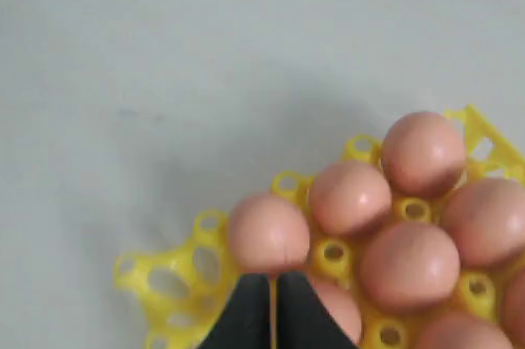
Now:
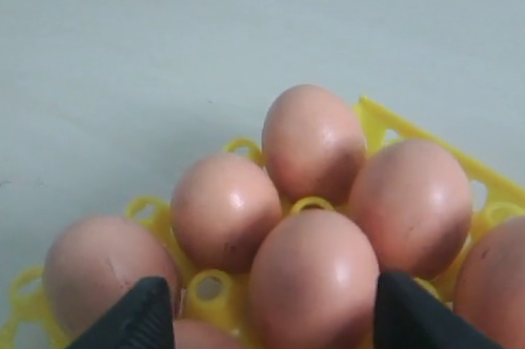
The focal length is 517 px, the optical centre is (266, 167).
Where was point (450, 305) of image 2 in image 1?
[501, 294]
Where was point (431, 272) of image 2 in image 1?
[494, 272]
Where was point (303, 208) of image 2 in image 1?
[409, 210]
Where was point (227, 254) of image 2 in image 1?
[350, 235]
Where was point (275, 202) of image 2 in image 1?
[388, 201]
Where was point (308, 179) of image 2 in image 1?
[416, 186]
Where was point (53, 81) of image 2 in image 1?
[195, 19]
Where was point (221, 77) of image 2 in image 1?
[341, 40]
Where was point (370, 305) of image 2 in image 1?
[448, 295]
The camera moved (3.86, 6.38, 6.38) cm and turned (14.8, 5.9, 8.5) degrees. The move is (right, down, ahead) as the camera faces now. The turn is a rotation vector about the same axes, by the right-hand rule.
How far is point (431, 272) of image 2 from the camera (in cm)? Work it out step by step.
Match in image 1: (494, 272)
Lens distortion: small
Corrected for the turn = (494, 272) rotated by (-14.8, -5.9, -8.5) degrees = (472, 380)
Parallax in y = 380 - 272 = 108 px
Pixels from centre = 380 - 167 = 213 px
Depth = (focal length * move down - pixels from centre * move ahead) / parallax = (517 * 6.38 - 213 * 6.38) / 108 = (3298.46 - 1358.94) / 108 = 1939.52 / 108 = 18.0 cm
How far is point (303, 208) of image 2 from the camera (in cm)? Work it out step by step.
Match in image 1: (409, 210)
Lens distortion: small
Corrected for the turn = (409, 210) rotated by (-14.8, -5.9, -8.5) degrees = (374, 329)
Parallax in y = 329 - 208 = 121 px
Pixels from centre = 329 - 167 = 162 px
Depth = (focal length * move down - pixels from centre * move ahead) / parallax = (517 * 6.38 - 162 * 6.38) / 121 = (3298.46 - 1033.56) / 121 = 2264.9 / 121 = 18.7 cm
